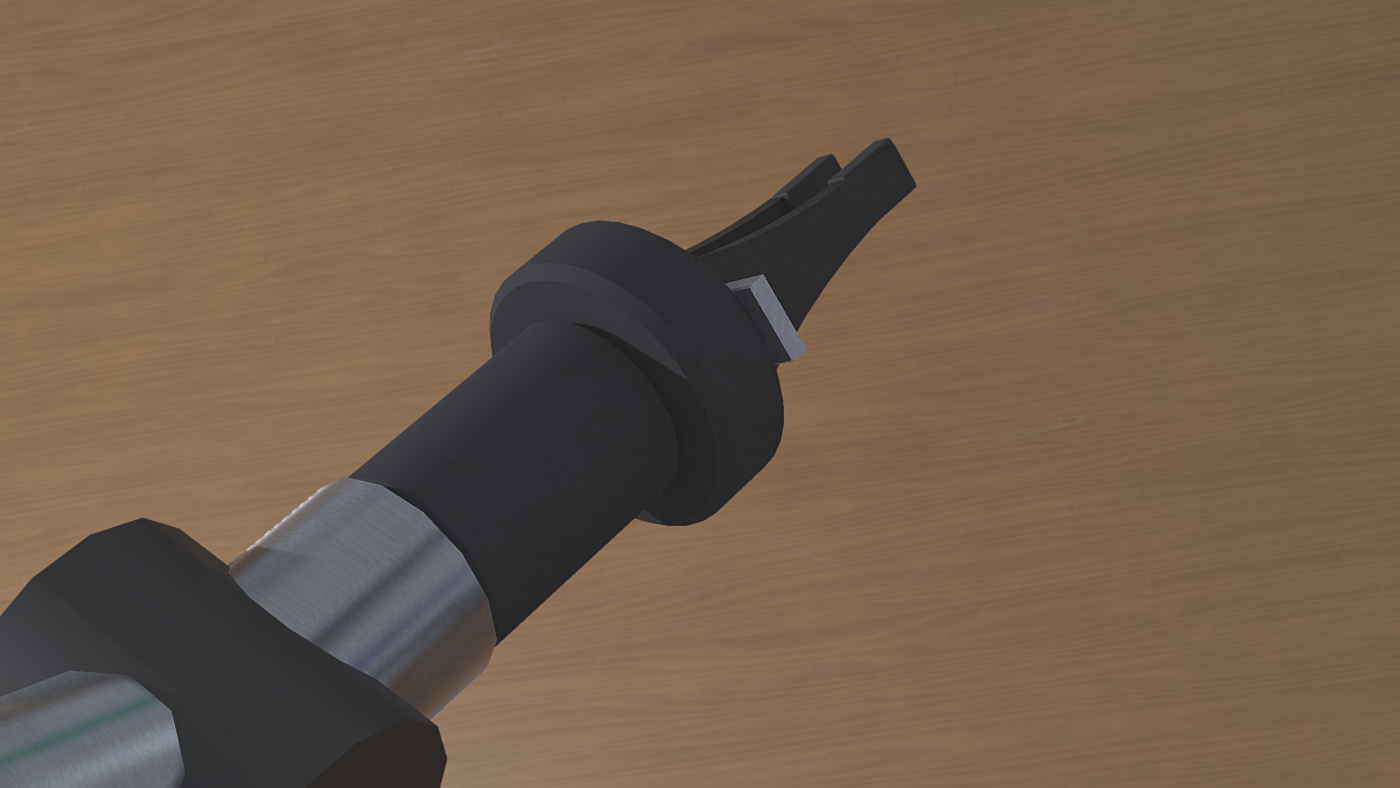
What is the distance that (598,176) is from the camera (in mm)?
1781

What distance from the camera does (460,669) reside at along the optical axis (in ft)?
2.208

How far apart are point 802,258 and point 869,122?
101.1cm

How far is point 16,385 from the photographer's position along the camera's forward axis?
1.803m

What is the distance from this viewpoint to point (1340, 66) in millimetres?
1715

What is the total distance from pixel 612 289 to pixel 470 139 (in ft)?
3.653

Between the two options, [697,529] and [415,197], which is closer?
[697,529]

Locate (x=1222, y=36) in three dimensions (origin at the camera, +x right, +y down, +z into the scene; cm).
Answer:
(31.6, -21.6, 173.7)

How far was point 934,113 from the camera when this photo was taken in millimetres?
1754

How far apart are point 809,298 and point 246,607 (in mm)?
190

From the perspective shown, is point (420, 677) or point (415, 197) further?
point (415, 197)

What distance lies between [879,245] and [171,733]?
1.147 meters

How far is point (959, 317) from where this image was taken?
66.91 inches

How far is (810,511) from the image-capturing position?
1.671m

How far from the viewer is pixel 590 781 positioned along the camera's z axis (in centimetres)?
163.3

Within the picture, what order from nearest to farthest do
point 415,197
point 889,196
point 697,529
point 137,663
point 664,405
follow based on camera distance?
1. point 137,663
2. point 664,405
3. point 889,196
4. point 697,529
5. point 415,197

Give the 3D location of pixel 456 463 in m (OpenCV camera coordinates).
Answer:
(-0.058, 0.017, 0.683)

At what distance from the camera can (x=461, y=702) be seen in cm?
166.6

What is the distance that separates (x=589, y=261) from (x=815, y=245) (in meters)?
0.076

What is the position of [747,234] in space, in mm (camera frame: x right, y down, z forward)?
(13, -44, 789)

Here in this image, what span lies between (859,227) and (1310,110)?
99.2 cm

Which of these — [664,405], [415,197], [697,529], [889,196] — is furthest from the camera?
[415,197]
